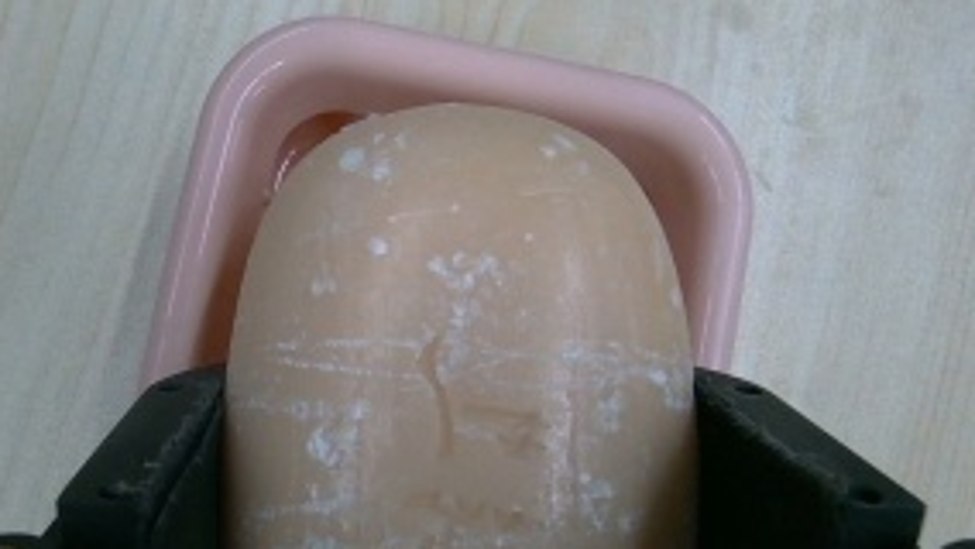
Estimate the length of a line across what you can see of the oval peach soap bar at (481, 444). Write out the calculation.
True size ≈ 5.2 cm
Endpoints: (228, 444), (695, 444)
Size in the image = 695 - 228 = 467 px
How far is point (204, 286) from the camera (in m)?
0.11
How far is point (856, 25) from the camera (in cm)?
14.5
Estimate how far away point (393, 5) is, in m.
0.14
